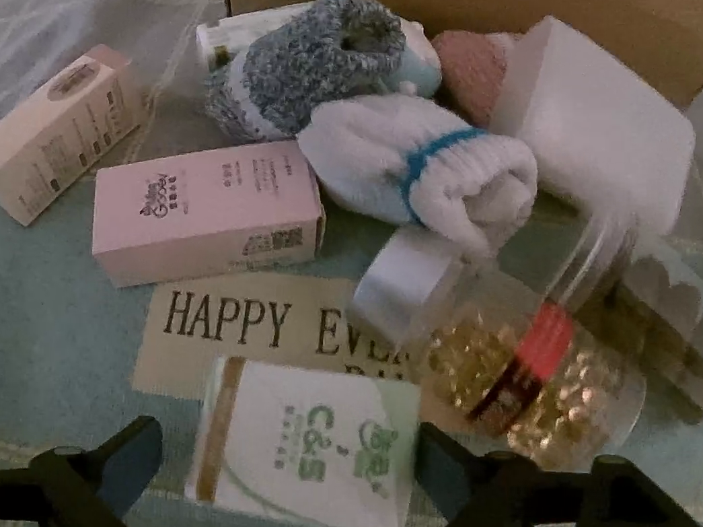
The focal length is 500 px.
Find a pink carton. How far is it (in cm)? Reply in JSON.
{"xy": [244, 207], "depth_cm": 16.4}
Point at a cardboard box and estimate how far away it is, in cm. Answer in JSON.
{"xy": [31, 155], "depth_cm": 17.4}
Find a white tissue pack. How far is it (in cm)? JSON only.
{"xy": [603, 134], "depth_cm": 14.9}
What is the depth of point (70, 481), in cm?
8.2
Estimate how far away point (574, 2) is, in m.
0.181
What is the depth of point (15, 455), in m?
0.156
